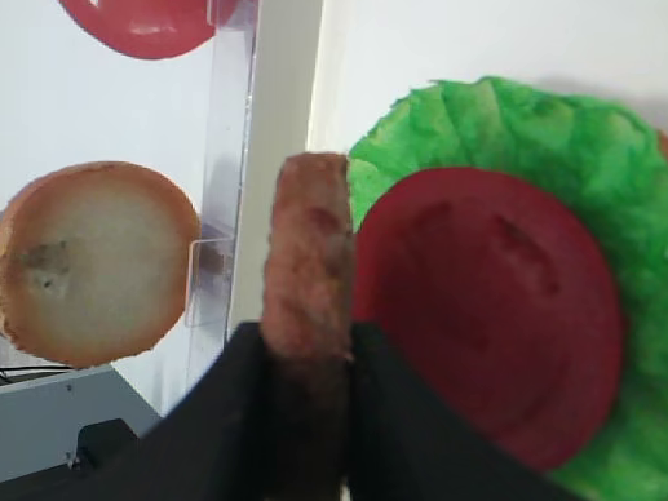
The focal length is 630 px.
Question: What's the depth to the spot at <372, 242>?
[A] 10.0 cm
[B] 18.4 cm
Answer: [B] 18.4 cm

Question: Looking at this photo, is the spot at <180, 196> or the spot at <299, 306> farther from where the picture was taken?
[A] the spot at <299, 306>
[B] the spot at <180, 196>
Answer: [B] the spot at <180, 196>

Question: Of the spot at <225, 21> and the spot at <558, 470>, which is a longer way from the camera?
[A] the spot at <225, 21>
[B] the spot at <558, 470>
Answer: [A] the spot at <225, 21>

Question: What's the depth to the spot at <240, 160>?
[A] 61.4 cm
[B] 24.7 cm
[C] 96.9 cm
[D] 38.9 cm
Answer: [B] 24.7 cm

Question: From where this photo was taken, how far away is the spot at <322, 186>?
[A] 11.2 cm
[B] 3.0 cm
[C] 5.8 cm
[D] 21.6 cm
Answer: [A] 11.2 cm

